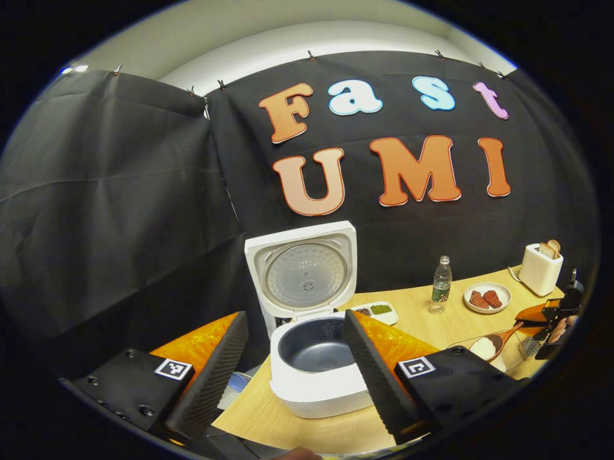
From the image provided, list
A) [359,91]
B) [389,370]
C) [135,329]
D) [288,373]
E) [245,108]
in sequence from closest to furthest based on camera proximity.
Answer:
[389,370] < [288,373] < [135,329] < [359,91] < [245,108]

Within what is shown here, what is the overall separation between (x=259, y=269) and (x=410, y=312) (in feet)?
1.77

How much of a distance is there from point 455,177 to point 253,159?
94.7 cm

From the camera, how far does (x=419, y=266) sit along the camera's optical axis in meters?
0.76

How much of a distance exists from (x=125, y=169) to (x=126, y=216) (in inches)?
7.52

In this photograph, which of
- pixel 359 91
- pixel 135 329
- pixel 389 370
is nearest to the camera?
pixel 389 370

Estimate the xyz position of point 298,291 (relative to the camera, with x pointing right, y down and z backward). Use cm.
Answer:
(-1.9, 16.4, -46.4)

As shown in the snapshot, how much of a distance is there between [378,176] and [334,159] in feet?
0.67

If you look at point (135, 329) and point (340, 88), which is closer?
point (135, 329)

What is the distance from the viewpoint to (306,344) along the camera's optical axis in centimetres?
44.9

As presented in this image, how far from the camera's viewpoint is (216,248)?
877 millimetres

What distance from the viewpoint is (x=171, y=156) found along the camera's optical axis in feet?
2.24

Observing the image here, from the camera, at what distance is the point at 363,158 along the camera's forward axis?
0.76 m

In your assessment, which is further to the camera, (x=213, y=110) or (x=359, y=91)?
(x=213, y=110)

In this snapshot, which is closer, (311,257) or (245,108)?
(311,257)

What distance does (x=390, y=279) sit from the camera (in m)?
0.82

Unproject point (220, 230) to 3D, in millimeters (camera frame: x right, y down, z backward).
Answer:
(-420, 5, -936)

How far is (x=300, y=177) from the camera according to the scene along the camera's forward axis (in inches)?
35.15

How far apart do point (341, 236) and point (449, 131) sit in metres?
0.73

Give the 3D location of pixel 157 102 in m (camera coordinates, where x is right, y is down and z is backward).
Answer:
(-0.684, -0.690, -0.575)

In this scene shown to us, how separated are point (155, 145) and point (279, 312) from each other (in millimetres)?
837

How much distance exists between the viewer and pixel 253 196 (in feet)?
3.37

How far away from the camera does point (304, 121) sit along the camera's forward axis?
2.676 feet
